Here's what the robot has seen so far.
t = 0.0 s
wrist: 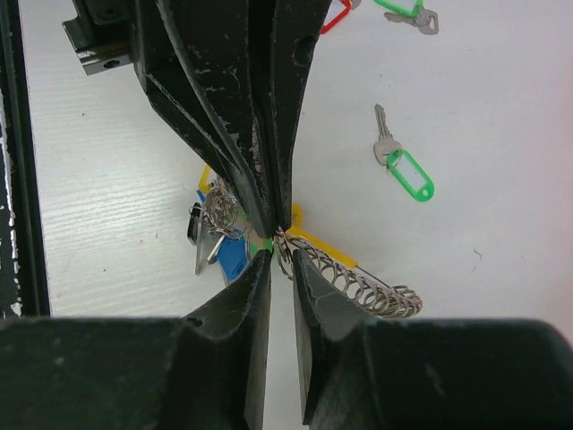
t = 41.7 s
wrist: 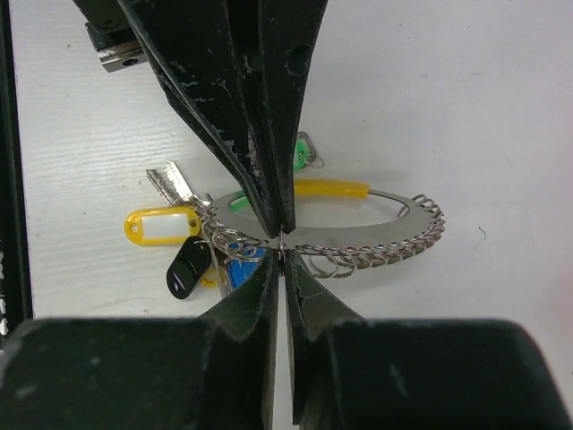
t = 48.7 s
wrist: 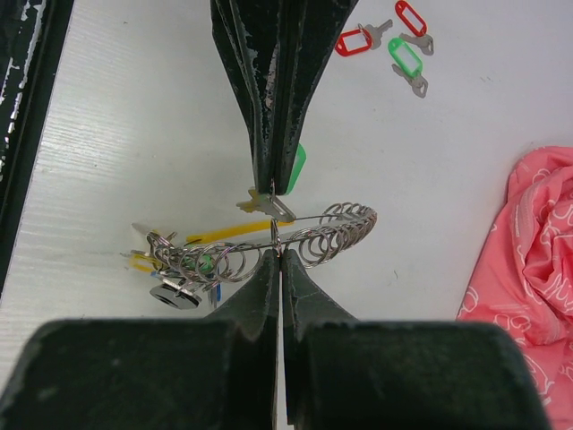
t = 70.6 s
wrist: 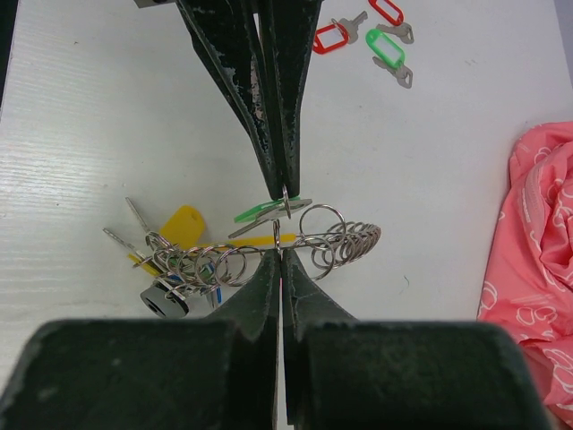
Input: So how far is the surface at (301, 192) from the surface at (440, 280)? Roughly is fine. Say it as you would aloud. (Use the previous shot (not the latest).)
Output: eighteen centimetres
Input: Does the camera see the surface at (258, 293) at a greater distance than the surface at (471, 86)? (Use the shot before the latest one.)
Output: nope
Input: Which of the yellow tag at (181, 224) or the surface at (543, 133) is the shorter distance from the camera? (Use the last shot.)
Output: the yellow tag at (181, 224)
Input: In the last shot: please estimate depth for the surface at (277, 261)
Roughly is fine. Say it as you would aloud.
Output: thirteen centimetres
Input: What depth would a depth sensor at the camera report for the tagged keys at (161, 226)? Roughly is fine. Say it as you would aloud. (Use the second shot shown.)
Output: twenty-two centimetres
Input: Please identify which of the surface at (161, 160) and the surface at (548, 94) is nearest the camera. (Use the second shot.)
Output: the surface at (161, 160)
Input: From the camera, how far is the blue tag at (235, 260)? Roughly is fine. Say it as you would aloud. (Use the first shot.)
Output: twenty-three centimetres
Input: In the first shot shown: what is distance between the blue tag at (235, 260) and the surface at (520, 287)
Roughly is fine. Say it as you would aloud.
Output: twenty-three centimetres
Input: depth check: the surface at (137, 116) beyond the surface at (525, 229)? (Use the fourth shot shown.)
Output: nope
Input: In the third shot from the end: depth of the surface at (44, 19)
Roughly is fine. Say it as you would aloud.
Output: twenty-two centimetres
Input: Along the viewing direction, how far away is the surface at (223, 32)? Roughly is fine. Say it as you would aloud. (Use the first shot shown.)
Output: eight centimetres
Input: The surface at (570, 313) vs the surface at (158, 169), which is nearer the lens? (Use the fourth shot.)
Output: the surface at (158, 169)
